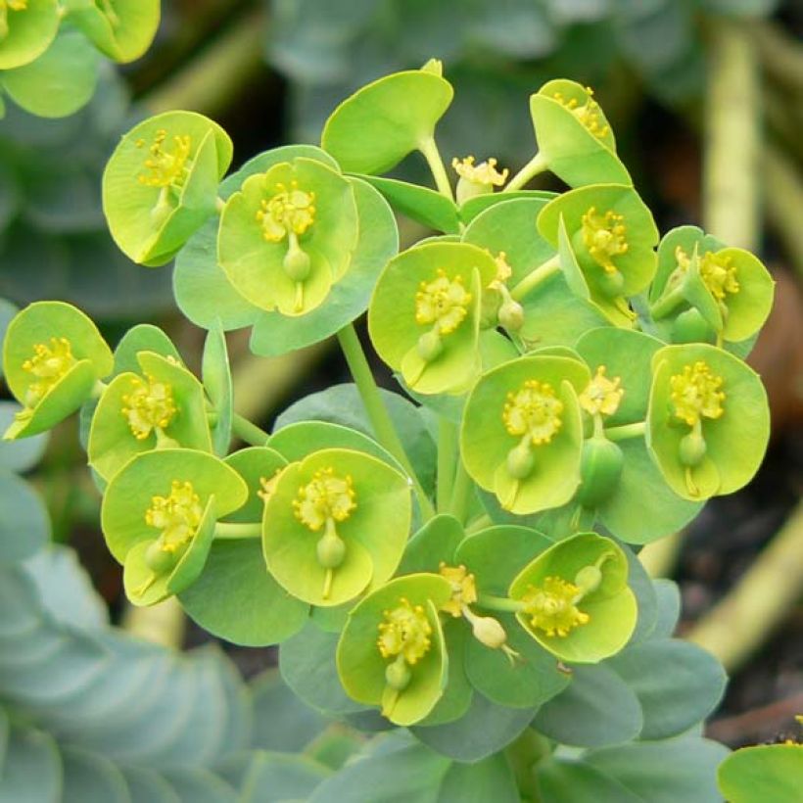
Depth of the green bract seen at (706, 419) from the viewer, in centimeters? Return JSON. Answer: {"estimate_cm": 20.8}
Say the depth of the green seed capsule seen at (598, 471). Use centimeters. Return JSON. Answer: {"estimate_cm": 20.3}
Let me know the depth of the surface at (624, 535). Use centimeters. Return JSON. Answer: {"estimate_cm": 21.0}
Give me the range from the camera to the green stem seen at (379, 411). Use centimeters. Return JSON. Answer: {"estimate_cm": 22.2}
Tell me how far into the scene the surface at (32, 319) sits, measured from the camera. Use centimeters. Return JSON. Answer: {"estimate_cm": 21.9}
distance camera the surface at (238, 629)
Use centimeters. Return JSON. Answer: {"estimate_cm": 21.2}
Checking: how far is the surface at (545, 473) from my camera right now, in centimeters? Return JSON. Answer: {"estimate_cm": 20.4}
